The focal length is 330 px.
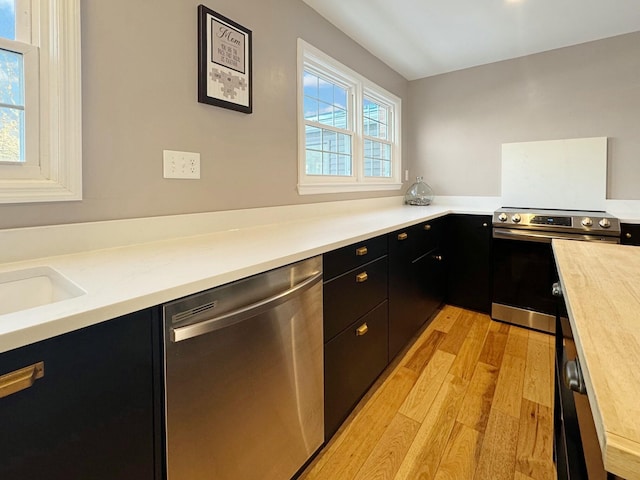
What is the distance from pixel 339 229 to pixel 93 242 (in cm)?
108

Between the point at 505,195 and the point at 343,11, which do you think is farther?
the point at 505,195

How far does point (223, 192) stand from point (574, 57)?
3.20 meters

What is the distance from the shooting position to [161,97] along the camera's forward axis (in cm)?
142

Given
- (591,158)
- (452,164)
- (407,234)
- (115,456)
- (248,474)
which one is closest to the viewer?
(115,456)

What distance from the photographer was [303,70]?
7.22ft

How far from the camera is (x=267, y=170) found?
1.96 metres

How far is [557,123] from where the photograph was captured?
295 centimetres

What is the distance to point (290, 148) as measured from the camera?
6.96ft

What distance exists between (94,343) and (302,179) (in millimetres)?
1682

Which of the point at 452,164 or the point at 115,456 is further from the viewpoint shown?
the point at 452,164

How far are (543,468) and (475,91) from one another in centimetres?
321

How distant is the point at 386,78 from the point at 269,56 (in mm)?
1730

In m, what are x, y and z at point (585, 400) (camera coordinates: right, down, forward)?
(0.49, 0.30, 0.62)

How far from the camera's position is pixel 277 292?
1.12m

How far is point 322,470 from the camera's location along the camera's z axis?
1339 millimetres

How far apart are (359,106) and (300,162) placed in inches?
40.9

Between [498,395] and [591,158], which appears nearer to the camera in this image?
[498,395]

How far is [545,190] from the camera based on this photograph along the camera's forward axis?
2988 millimetres

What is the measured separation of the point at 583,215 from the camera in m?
2.48

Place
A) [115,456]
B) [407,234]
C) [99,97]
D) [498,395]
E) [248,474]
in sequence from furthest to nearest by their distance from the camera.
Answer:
[407,234] → [498,395] → [99,97] → [248,474] → [115,456]

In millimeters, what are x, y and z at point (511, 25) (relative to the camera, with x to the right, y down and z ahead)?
(1451, -1625, 2529)

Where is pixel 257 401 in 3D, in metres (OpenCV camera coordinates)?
(-0.20, 0.51, 1.06)
